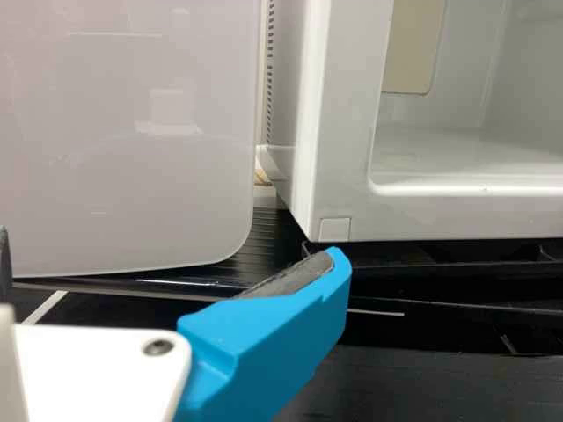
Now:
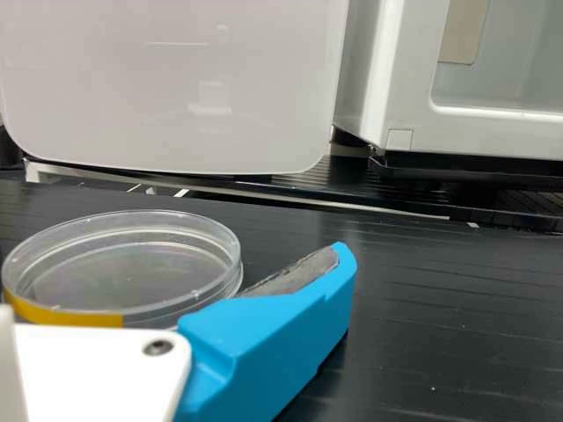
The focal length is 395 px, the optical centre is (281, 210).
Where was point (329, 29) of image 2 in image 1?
[236, 98]
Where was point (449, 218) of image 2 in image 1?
[403, 314]
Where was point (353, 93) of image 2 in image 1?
[281, 160]
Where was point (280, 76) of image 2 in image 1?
[179, 156]
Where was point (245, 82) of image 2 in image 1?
[135, 165]
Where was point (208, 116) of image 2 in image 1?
[91, 208]
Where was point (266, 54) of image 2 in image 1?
[157, 132]
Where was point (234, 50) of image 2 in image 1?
[114, 128]
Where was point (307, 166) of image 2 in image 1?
[227, 258]
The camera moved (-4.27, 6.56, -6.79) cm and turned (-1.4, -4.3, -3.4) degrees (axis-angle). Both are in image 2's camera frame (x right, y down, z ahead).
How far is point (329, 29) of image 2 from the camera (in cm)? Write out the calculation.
Match in image 1: (236, 98)
Lens distortion: small
Without the rotation = (236, 98) rotated by (1.4, 4.3, 3.4) degrees = (273, 86)
Shift in y = 86 - 29 = 57 px
Pixels from centre = 86 - 210 = -124 px
Depth = (focal length × move down - pixels from centre × move ahead) / shift = (395 × 6.56 - (-124) × (-6.79)) / 57 = (2591.2 - 841.96) / 57 = 1749.24 / 57 = 30.7 cm
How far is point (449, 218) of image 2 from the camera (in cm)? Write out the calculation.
Match in image 1: (403, 314)
Lens distortion: small
Without the rotation = (403, 314) rotated by (1.4, 4.3, 3.4) degrees = (429, 314)
Shift in y = 314 - 218 = 96 px
Pixels from centre = 314 - 210 = 104 px
Depth = (focal length × move down - pixels from centre × move ahead) / shift = (395 × 6.56 - 104 × (-6.79)) / 96 = (2591.2 - (-706.16)) / 96 = 3297.36 / 96 = 34.3 cm
